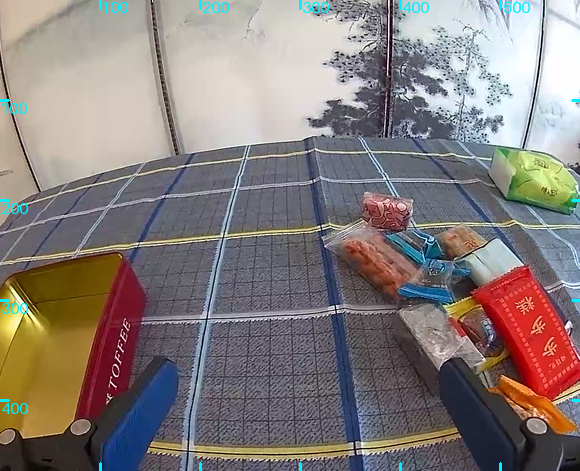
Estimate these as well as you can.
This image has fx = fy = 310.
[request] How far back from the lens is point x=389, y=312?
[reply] 9.1 inches
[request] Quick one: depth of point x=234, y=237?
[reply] 12.9 inches
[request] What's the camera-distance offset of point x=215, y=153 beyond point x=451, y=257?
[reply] 11.0 inches
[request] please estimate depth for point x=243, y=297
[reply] 10.2 inches
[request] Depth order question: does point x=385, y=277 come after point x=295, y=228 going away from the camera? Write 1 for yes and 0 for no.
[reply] 0
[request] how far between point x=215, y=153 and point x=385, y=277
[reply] 16.3 inches
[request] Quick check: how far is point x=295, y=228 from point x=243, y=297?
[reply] 4.1 inches
